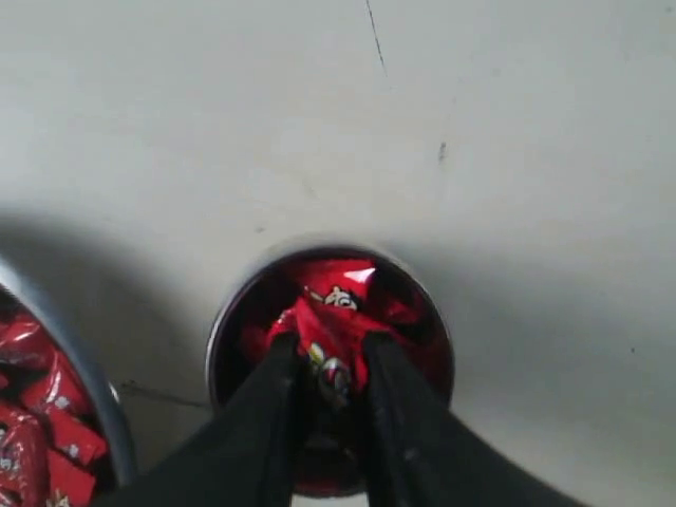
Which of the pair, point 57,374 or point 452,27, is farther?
point 452,27

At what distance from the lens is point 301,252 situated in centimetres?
13.9

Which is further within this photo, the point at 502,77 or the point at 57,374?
the point at 502,77

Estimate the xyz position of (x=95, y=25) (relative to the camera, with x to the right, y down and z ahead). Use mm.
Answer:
(-96, -82, 210)

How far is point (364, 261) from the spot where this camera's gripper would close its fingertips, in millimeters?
35

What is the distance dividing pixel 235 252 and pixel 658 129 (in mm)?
187

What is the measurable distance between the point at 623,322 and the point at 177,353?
186 millimetres

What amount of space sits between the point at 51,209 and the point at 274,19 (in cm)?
11.7

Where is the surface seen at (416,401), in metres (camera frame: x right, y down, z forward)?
(0.013, 0.028, 0.086)

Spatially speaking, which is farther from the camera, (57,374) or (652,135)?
(652,135)

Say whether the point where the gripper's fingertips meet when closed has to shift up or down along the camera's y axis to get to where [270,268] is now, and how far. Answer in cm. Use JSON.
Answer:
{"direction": "up", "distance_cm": 2.2}

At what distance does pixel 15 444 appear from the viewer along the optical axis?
0.606ft

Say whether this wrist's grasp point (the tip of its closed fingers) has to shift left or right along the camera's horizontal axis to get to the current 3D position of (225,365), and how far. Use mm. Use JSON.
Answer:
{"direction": "left", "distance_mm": 29}

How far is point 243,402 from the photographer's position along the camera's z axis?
85 mm

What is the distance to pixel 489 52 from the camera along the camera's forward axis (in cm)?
22.0

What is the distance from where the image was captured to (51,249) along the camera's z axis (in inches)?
8.17

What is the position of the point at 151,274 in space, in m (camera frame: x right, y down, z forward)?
(-0.074, 0.017, 0.210)

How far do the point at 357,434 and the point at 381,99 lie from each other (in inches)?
5.73

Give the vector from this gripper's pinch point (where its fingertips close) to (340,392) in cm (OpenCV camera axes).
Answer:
(0.1, 0.2, -1.2)

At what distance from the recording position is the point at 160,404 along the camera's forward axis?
0.687ft

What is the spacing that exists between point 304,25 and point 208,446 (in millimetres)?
183

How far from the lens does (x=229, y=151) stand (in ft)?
0.70

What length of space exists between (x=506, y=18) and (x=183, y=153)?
5.75 inches

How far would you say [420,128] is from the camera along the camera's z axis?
0.22 metres

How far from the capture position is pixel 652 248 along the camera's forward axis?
224 millimetres
